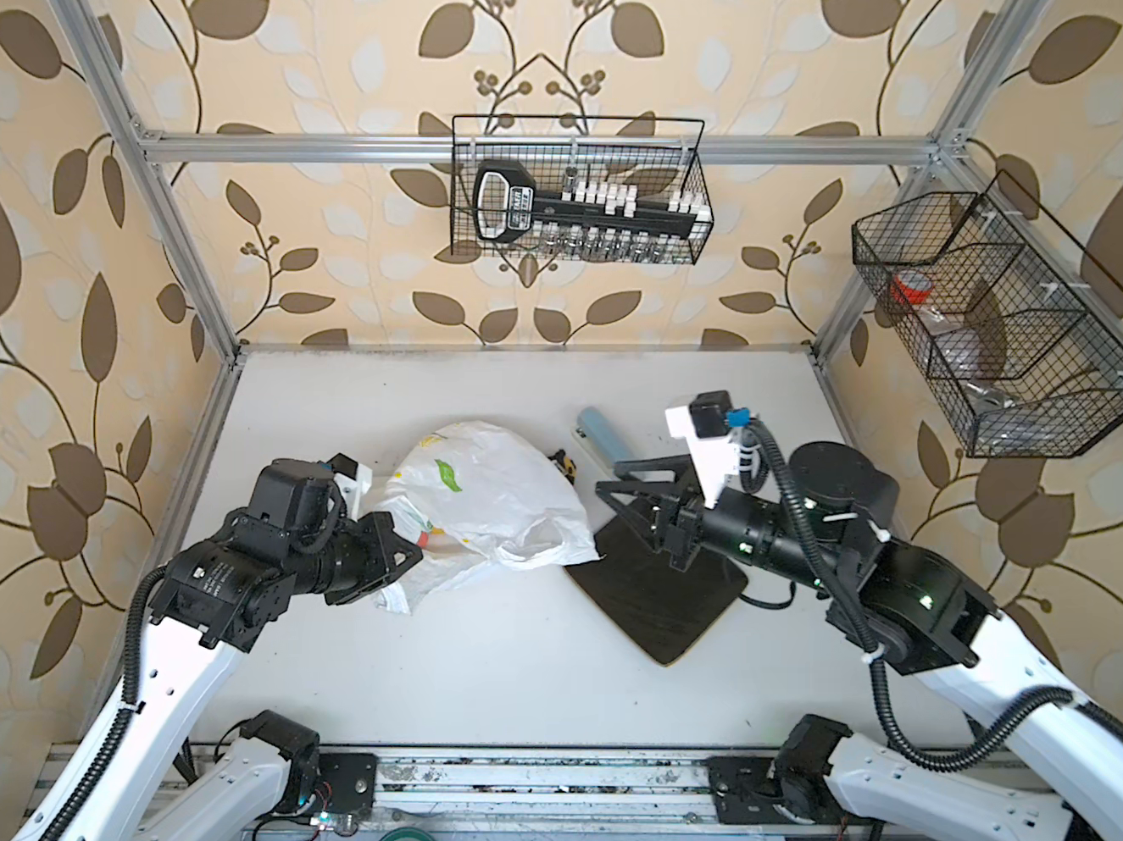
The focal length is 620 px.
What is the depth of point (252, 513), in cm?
52.8
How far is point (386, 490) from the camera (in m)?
0.771
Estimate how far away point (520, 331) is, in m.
1.236
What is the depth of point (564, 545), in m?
0.721
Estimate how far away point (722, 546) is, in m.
0.524
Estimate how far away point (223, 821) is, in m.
0.552
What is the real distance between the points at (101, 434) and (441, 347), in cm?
60.7
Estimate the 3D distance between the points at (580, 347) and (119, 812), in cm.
102.8
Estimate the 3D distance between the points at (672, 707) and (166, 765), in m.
0.630
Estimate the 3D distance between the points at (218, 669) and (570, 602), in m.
0.556
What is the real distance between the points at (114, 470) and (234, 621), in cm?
59.6
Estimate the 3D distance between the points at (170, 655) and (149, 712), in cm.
3.7
